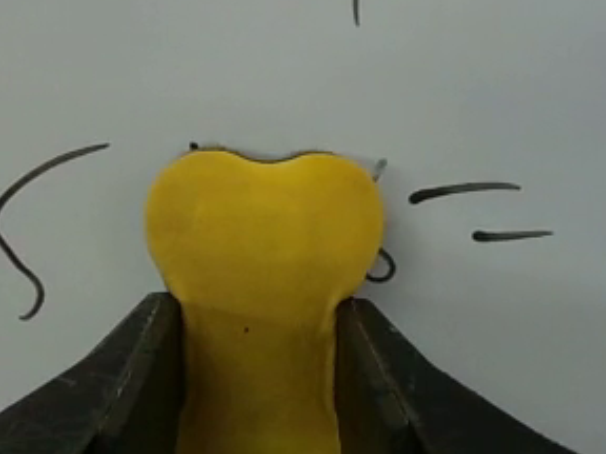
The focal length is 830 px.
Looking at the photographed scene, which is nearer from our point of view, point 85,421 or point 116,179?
point 85,421

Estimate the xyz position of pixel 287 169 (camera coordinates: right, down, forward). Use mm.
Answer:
(-3, -10, 136)

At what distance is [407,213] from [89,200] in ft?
0.195

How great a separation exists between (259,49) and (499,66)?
1.68 inches

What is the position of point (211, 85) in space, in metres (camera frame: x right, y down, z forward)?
(-0.016, -0.025, 0.147)

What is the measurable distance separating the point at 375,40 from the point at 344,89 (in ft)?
0.033

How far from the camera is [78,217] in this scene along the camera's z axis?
6.14 inches

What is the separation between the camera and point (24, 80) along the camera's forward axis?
0.482 feet

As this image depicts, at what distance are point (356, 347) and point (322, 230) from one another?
2.4cm

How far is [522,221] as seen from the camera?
0.156m

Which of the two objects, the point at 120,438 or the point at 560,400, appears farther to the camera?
the point at 560,400

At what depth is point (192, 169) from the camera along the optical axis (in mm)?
134

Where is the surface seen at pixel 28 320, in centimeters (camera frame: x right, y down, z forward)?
(-5.5, 1.9, 16.3)

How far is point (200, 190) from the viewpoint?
134mm

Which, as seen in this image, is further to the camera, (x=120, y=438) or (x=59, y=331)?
(x=59, y=331)

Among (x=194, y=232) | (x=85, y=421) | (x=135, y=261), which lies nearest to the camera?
(x=85, y=421)

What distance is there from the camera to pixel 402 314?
0.161 meters

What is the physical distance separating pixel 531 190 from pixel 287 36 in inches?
2.09

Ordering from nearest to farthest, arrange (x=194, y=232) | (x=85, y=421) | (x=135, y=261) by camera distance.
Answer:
(x=85, y=421), (x=194, y=232), (x=135, y=261)

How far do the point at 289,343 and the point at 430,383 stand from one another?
0.041 m

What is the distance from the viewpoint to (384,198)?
153mm

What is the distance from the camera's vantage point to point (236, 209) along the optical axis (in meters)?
0.134

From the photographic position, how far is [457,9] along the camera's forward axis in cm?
14.4
